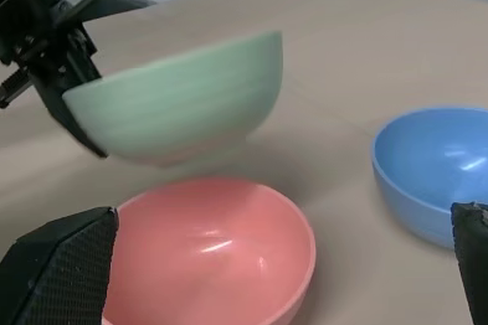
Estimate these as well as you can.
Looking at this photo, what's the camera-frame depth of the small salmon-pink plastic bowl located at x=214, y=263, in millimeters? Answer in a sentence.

From the lens, the small salmon-pink plastic bowl located at x=214, y=263 is about 314 millimeters away.

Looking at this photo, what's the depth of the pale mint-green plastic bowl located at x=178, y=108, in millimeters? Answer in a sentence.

From the lens, the pale mint-green plastic bowl located at x=178, y=108 is about 256 millimeters away.

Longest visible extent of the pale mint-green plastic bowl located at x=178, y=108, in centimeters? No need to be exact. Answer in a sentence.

The overall length of the pale mint-green plastic bowl located at x=178, y=108 works out to 11 centimeters.

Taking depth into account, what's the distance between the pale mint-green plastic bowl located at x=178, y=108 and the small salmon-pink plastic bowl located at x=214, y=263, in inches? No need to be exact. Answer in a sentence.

Between the pale mint-green plastic bowl located at x=178, y=108 and the small salmon-pink plastic bowl located at x=214, y=263, the distance is 4 inches.

